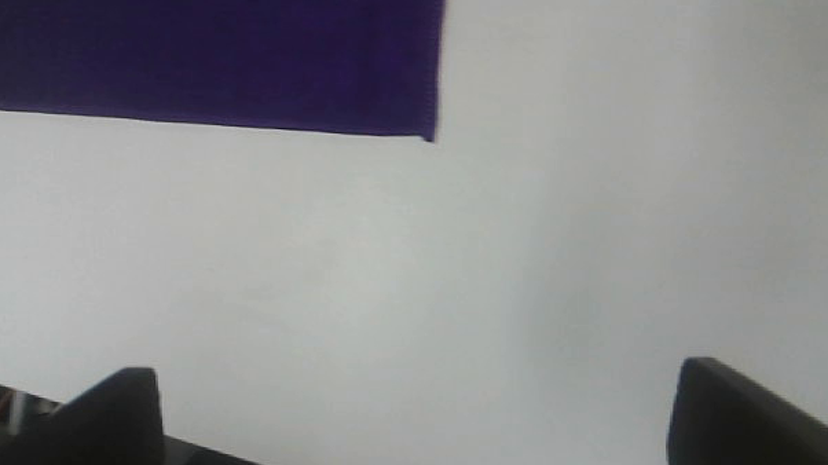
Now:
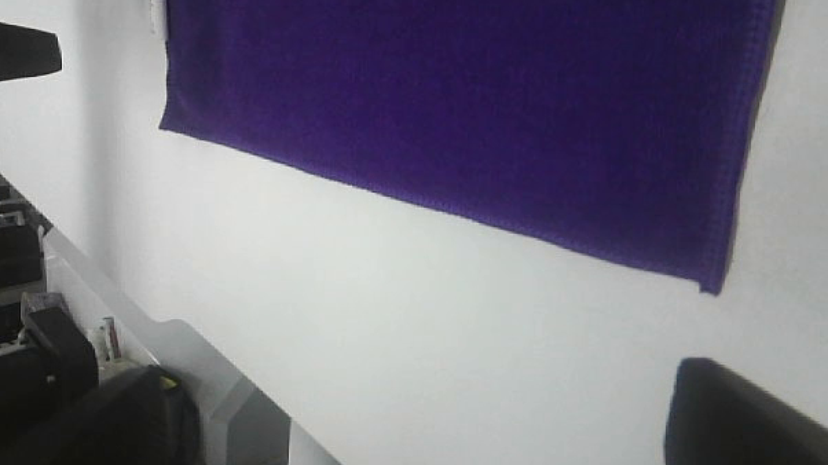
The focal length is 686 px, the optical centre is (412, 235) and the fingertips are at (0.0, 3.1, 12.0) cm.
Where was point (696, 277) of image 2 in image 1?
[421, 132]
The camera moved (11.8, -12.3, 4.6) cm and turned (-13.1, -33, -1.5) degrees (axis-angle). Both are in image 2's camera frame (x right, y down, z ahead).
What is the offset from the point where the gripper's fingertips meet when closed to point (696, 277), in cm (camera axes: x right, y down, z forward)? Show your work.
Match in image 1: (421, 132)
Lens distortion: small
Corrected for the turn = (421, 132) rotated by (13.1, 33, 1.5) degrees = (898, -77)
Disparity in y = -77 - 277 = -354 px
Pixels from centre = -77 - 235 = -312 px
Depth = (focal length * move down - pixels from centre * move ahead) / disparity = (686 * (-12.3) - (-312) * 4.6) / (-354) = (-8437.8 - (-1435.2)) / (-354) = -7002.6 / (-354) = 19.8 cm
Right of the camera = (x - centre x) * depth / focal length = (696 - 412) * 19.8 / 686 = 8.2 cm
Down from the camera = (y - centre y) * depth / focal length = (277 - 235) * 19.8 / 686 = 1.2 cm
Offset = (right, down, depth) - fingertips = (8.2, 1.2, 19.8) - (0.0, 3.1, 12.0) = (8.2, -1.9, 7.8) cm
Would the fingertips close on that exact spot? no
